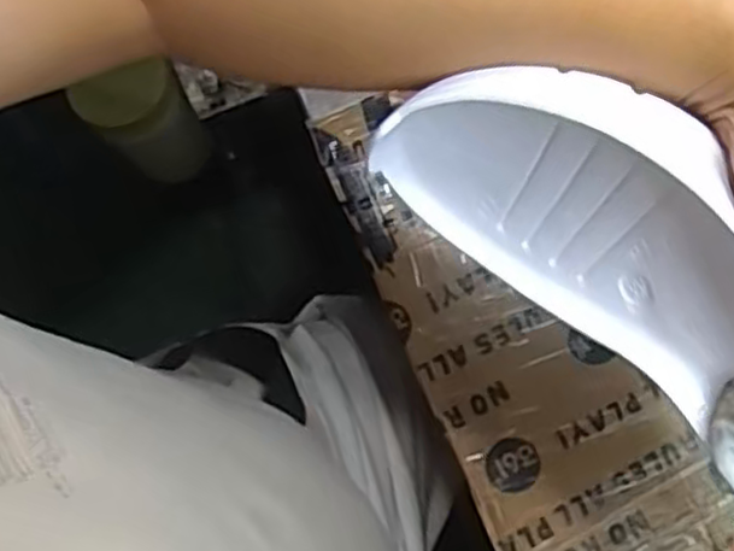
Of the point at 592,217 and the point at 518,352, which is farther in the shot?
the point at 518,352

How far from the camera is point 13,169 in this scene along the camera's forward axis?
120.0 centimetres

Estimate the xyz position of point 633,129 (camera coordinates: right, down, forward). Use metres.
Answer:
(0.091, -0.050, 0.287)

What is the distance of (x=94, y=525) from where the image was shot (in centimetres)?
25.3

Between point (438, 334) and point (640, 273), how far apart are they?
249 millimetres

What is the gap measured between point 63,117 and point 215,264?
0.29 meters

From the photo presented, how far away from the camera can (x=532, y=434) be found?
546 millimetres

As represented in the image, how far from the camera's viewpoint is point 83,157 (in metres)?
1.21

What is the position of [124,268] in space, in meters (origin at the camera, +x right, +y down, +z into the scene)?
(-0.346, -0.012, 1.313)

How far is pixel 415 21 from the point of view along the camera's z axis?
0.31 meters

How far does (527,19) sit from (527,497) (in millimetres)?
334

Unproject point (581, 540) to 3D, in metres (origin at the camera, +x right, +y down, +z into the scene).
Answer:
(0.132, 0.162, 0.528)

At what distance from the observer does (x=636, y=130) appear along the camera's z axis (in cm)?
28.7

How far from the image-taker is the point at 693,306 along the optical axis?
1.039 ft

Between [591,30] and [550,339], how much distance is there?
0.983 ft

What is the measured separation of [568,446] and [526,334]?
0.08m

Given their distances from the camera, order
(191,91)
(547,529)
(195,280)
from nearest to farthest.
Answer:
1. (547,529)
2. (191,91)
3. (195,280)

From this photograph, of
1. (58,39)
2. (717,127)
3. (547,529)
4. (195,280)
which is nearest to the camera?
(717,127)

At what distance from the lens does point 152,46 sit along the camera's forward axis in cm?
33.6

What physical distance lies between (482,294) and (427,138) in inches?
10.37

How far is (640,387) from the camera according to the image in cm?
54.3

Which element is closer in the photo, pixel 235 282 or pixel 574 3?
pixel 574 3
